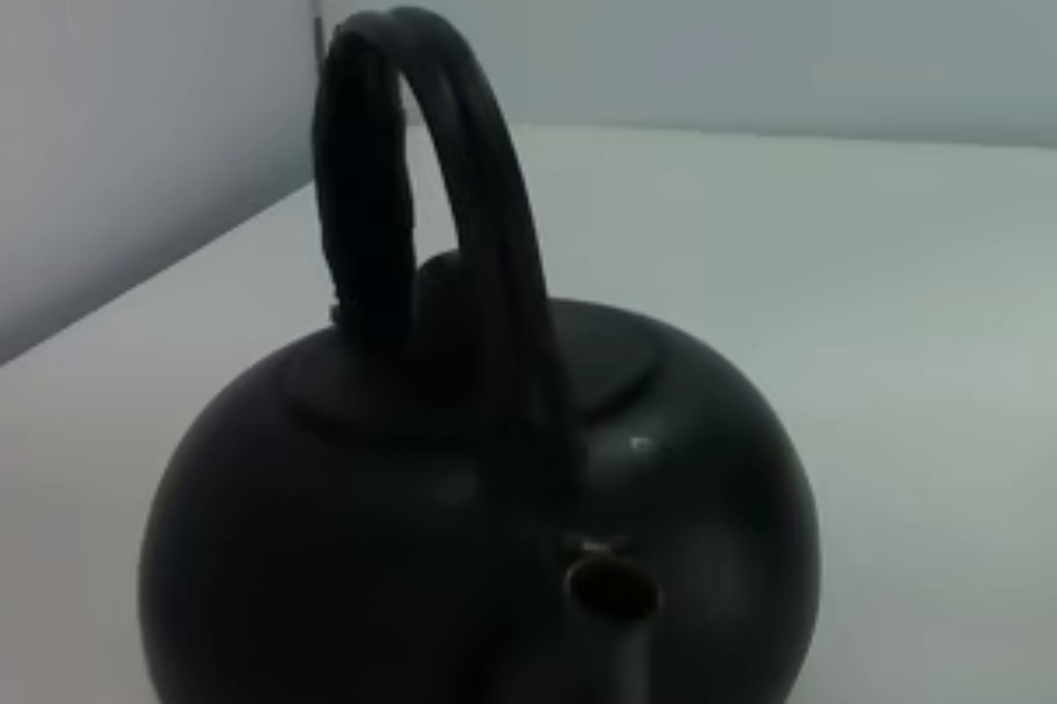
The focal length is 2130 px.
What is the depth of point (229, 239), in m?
0.80
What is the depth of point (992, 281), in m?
0.72
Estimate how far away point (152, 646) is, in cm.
40.9
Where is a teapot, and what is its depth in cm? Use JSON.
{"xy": [477, 551], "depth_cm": 37.0}
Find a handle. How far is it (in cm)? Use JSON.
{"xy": [533, 446], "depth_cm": 37.3}
